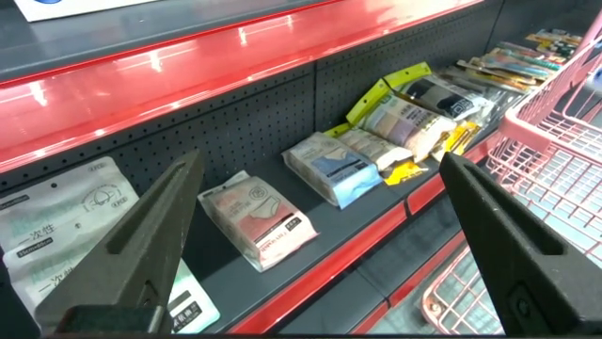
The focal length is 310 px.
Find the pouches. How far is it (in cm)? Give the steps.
Pixel: (259, 221)
Opposite edges: (229, 239), (282, 195)
Apparent span = √((282 - 229)² + (239 - 195)²) = 69 px
Actual span ≈ 12.0 cm
Depth = focal length · actual span / apparent span = 310 · 12.0 / 69 = 53.9 cm
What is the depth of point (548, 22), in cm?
126.6
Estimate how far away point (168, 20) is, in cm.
18.8
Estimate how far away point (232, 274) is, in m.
0.493
